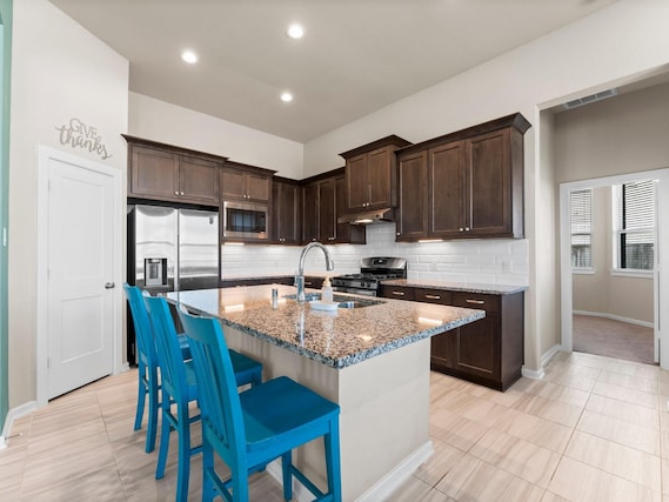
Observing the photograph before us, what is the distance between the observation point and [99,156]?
3079 mm

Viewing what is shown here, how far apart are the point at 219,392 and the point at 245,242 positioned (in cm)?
375

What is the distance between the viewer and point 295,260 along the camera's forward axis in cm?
574

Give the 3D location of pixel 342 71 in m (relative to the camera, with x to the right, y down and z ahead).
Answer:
(0.08, -2.03, 3.62)

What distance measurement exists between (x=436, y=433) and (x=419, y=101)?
12.1ft

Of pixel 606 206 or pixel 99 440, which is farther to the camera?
pixel 606 206

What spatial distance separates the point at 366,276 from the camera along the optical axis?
4148mm

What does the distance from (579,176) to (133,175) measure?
5.21m

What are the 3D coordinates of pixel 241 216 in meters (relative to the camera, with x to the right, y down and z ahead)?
(-1.35, -0.49, 4.58)

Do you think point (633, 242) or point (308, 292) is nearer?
point (308, 292)

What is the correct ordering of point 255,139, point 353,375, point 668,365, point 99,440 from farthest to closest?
point 255,139 → point 668,365 → point 99,440 → point 353,375

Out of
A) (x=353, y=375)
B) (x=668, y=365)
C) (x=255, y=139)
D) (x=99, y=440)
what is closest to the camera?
(x=353, y=375)

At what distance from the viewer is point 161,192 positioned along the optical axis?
12.0 feet

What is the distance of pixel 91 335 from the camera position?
2985mm

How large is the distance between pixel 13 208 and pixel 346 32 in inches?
123

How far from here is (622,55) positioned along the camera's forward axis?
2717 millimetres

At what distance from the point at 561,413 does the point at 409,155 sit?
9.28 feet

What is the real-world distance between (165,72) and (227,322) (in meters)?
3.45

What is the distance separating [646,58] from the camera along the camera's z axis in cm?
262

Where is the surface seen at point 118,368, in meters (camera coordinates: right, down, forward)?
(-2.22, 1.21, 3.22)

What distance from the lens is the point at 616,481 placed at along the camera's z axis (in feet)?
5.81

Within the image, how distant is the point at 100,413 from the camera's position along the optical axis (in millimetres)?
2442
